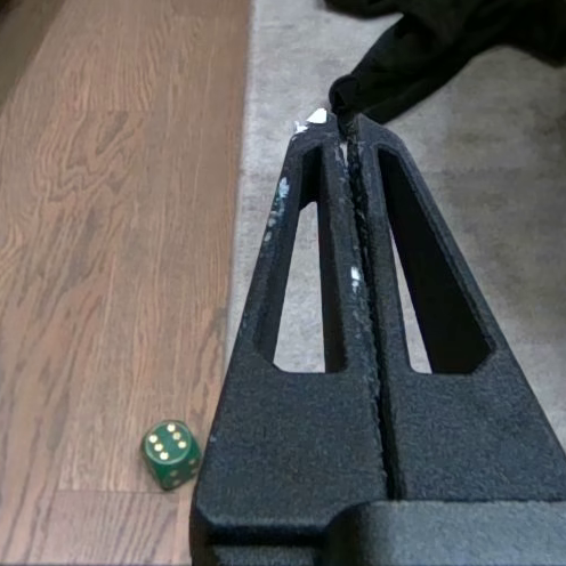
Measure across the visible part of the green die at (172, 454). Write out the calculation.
Actual span: about 6.2 cm
Edge pixels: (157, 424), (186, 481)
Span in pixels = sqrt((186 - 157)^2 + (481 - 424)^2) = 64 px
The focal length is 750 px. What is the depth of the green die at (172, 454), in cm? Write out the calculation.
Depth = focal length * actual span / span in pixels = 750 * 6.2 / 64 = 72.7 cm
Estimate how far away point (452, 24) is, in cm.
122.3
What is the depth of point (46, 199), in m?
1.056
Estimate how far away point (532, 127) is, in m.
1.138
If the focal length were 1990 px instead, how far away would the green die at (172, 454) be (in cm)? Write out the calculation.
Depth = focal length * actual span / span in pixels = 1990 * 6.2 / 64 = 192.8 cm
